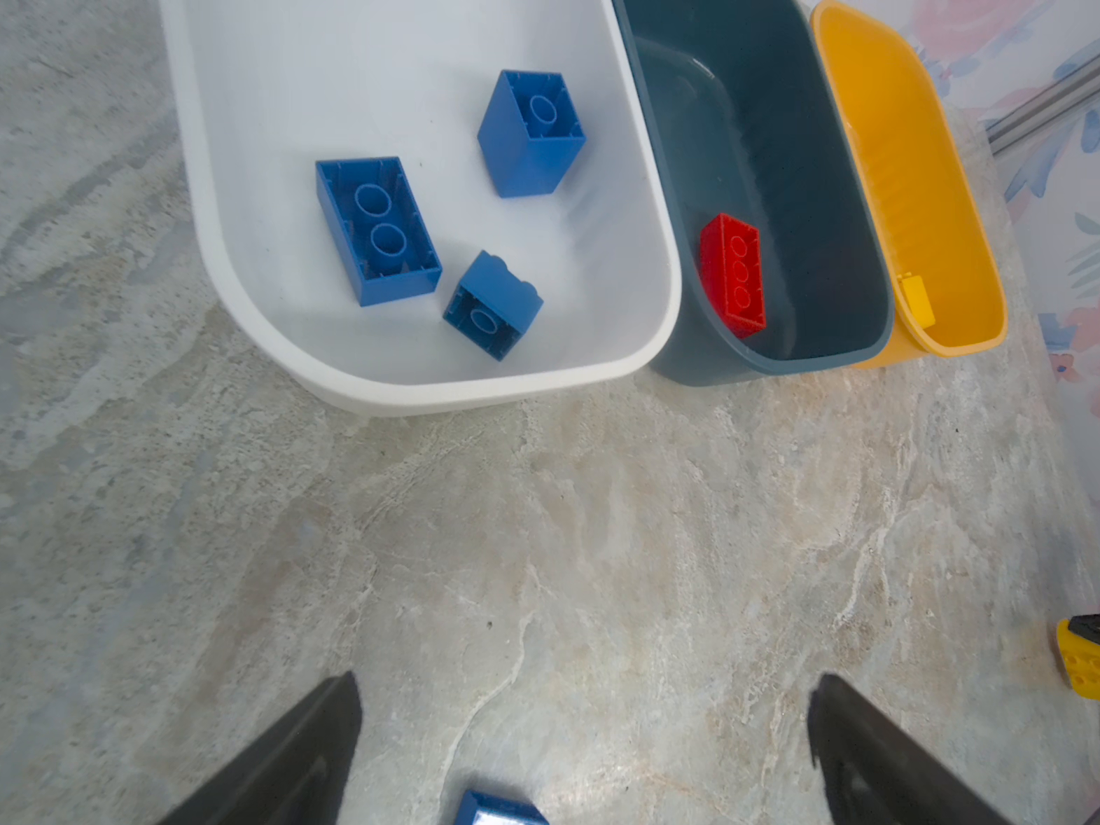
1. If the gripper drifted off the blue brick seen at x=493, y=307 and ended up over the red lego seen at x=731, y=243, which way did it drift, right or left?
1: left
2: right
2: right
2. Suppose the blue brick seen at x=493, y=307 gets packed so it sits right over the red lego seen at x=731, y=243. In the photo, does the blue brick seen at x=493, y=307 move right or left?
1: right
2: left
1: right
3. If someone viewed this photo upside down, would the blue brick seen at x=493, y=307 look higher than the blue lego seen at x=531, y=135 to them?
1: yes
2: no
1: yes
